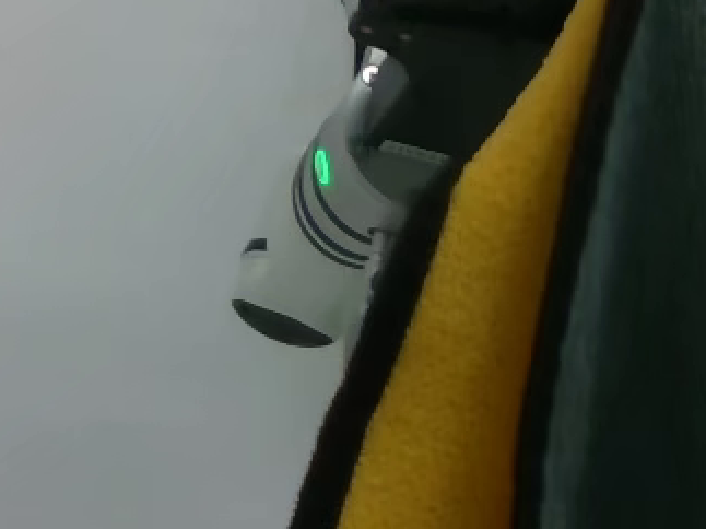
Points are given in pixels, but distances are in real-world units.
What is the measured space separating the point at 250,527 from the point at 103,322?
0.156m

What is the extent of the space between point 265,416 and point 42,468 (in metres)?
0.141

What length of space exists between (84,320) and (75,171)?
93 millimetres

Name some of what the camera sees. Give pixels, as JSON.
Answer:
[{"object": "hanging towel", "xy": [648, 457]}]

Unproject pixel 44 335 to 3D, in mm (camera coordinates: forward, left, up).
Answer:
(803, 189, -43)

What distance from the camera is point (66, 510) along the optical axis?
79.2 centimetres

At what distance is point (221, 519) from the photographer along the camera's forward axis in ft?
2.659

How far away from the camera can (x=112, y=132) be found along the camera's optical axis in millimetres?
825

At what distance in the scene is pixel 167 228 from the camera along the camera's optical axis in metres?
0.825

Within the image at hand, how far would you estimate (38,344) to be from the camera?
0.801 metres

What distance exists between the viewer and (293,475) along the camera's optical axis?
2.708 ft

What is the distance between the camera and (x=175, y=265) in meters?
0.823

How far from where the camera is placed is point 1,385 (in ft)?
2.605

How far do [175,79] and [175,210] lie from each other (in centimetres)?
8.3

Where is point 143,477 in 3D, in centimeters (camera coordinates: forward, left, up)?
(80.4, 12.8, -13.1)
